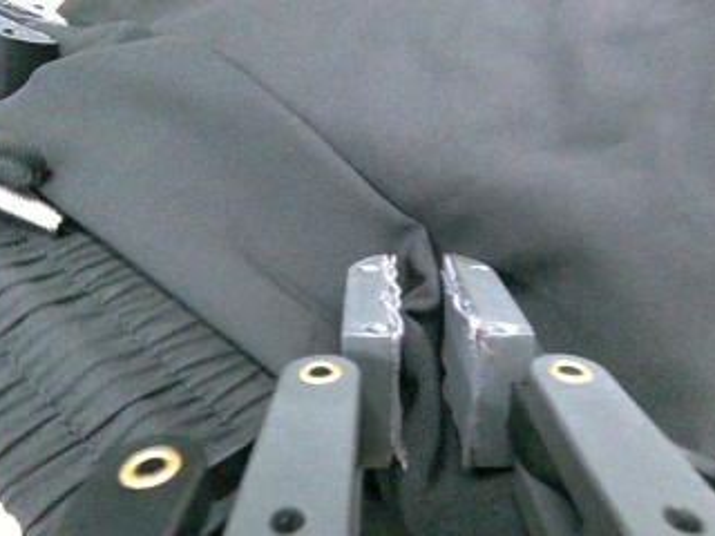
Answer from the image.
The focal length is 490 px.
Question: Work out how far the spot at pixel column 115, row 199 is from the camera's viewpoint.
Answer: 156 mm

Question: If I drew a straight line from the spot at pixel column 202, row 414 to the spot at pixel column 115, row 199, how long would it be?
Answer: 85 mm

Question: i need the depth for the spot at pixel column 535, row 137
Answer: 154 mm

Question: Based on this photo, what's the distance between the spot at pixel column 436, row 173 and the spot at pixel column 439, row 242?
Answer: 22 mm

